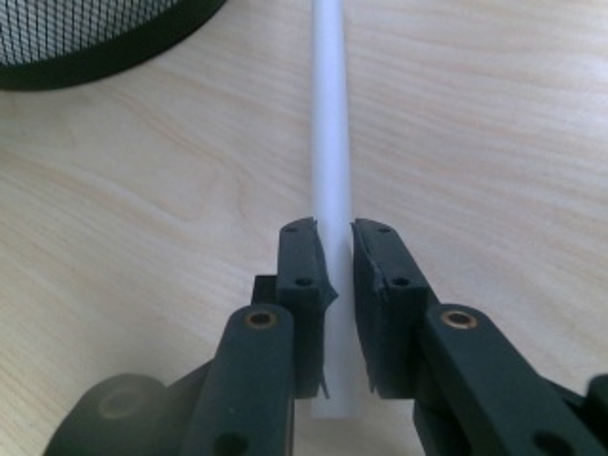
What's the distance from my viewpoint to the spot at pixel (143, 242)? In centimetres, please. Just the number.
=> 15.1
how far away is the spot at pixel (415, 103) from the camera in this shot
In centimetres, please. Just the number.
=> 16.9
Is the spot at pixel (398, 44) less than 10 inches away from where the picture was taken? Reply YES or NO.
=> YES
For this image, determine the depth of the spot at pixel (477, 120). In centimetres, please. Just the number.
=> 16.2
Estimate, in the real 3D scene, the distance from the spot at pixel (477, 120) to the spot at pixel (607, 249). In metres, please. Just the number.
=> 0.064
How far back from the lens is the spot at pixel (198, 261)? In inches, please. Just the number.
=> 5.7
